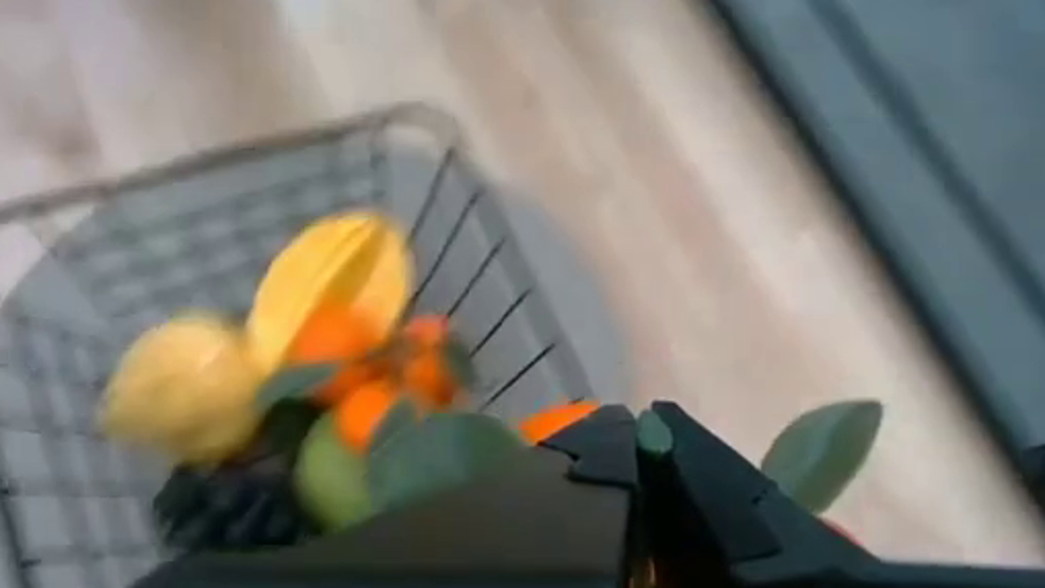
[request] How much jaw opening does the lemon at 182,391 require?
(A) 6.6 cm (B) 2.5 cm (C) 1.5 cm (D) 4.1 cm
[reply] A
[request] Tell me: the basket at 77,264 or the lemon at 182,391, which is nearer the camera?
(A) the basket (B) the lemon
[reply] B
